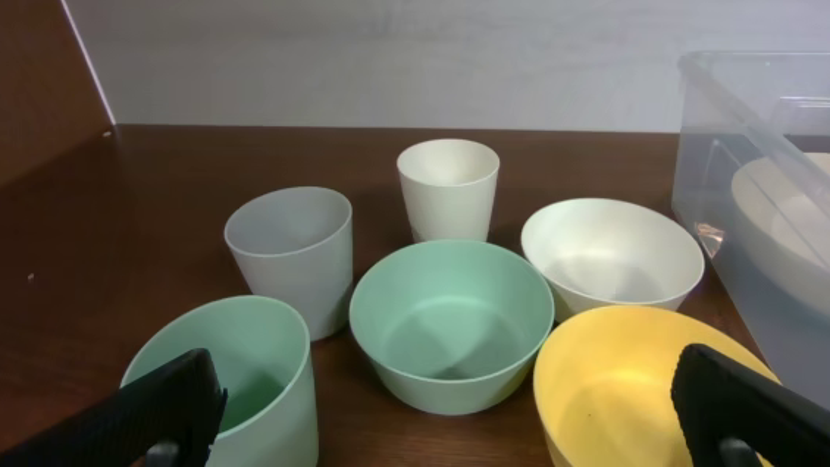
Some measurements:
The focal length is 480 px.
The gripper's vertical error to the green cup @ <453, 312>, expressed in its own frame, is 14.1 centimetres down.
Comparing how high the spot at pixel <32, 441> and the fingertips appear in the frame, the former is lower.
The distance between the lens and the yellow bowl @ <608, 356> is 27.9 centimetres.
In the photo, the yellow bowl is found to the right of the gripper.
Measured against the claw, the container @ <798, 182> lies right.
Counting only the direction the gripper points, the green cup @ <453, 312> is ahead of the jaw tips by 19.3 centimetres.
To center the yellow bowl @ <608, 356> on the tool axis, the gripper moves 9.2 centimetres right and 13.1 centimetres down.
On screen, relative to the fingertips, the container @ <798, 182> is higher.
